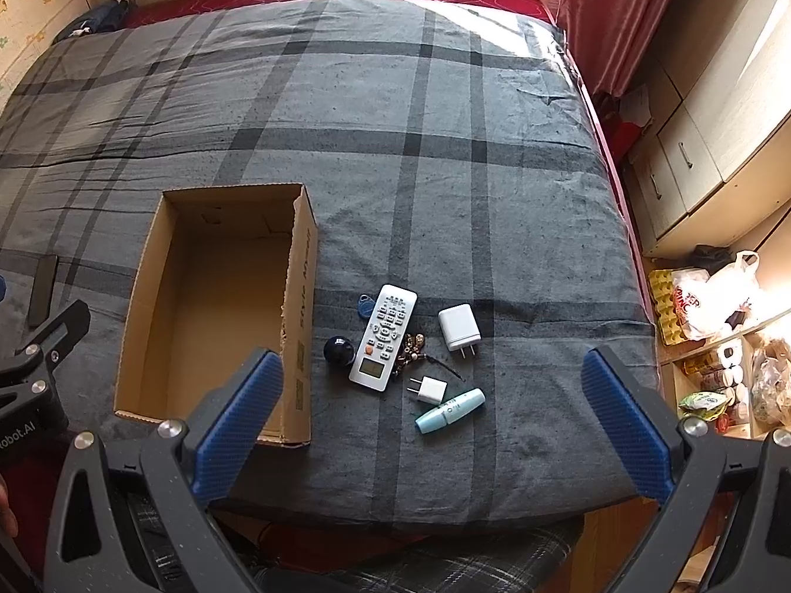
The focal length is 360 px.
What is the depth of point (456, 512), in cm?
35.2
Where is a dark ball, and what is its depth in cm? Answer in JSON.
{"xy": [339, 348], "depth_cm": 40.5}
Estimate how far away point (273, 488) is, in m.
0.339
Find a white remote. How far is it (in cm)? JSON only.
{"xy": [391, 314], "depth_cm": 45.2}
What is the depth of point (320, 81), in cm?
67.3
